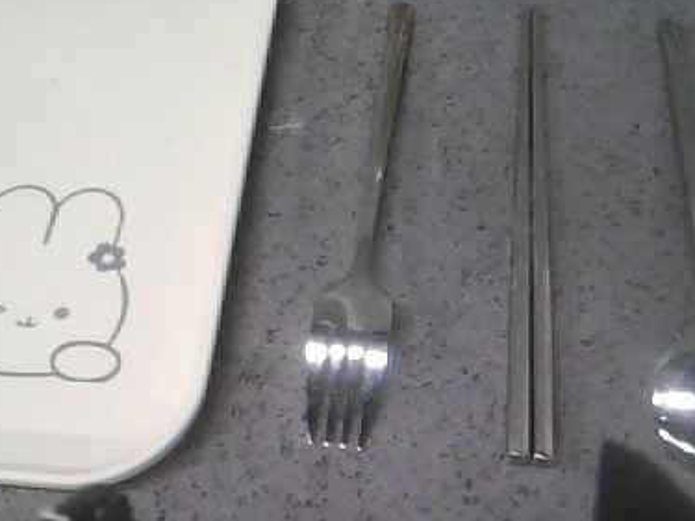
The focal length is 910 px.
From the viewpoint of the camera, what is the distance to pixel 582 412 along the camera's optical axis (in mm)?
269

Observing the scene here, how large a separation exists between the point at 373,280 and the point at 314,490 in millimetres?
72

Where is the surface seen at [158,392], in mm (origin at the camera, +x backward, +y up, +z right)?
(-269, -39, -56)

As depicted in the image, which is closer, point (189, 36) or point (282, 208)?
point (282, 208)

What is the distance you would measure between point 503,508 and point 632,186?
4.95 inches

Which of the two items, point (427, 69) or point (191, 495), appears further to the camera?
point (427, 69)

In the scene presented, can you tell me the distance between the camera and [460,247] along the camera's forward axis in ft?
0.985

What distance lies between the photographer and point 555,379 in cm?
27.4

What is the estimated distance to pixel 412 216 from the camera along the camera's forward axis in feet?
1.009

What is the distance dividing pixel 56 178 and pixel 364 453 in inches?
5.60

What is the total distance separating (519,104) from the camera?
332mm

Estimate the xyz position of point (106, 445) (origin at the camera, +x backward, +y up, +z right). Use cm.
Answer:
(-25.9, -5.3, -6.9)

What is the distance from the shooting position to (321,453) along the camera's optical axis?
26.1 centimetres

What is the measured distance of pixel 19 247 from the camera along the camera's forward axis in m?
0.297

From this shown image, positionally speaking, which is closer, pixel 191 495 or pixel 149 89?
pixel 191 495

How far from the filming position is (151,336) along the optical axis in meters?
0.279

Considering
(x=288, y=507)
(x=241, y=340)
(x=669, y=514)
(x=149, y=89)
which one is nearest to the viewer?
(x=669, y=514)

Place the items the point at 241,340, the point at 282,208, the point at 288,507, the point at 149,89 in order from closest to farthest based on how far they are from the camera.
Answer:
the point at 288,507 → the point at 241,340 → the point at 282,208 → the point at 149,89

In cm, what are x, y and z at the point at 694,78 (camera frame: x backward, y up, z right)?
(-34.2, 6.7, 12.8)

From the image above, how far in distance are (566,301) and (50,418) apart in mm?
161

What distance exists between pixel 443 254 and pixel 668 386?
0.080m

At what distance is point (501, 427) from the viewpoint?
0.872 ft

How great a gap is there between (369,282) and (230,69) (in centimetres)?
10.5
